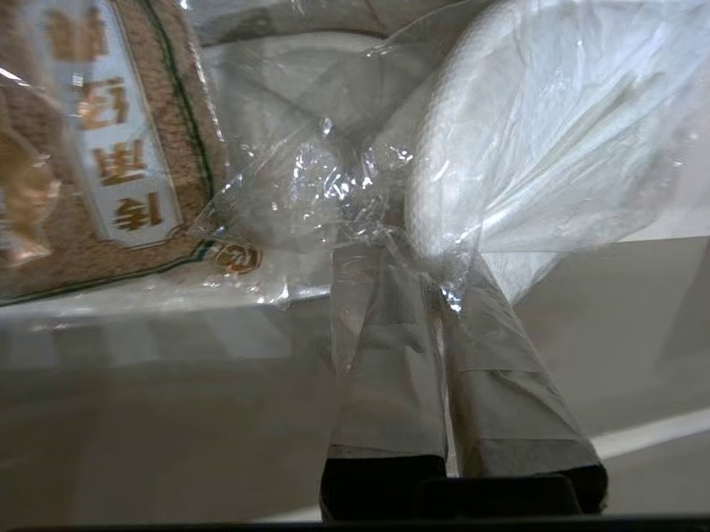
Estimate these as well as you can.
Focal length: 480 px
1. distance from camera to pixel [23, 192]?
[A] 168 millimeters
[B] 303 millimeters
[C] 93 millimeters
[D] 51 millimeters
A
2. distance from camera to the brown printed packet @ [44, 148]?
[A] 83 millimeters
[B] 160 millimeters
B
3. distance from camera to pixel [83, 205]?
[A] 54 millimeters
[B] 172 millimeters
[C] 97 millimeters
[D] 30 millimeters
B
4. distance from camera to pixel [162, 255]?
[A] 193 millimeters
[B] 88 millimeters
A
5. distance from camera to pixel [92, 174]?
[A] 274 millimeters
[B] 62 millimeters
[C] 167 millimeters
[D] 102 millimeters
C
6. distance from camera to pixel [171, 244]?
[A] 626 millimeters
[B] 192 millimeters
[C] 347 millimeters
B
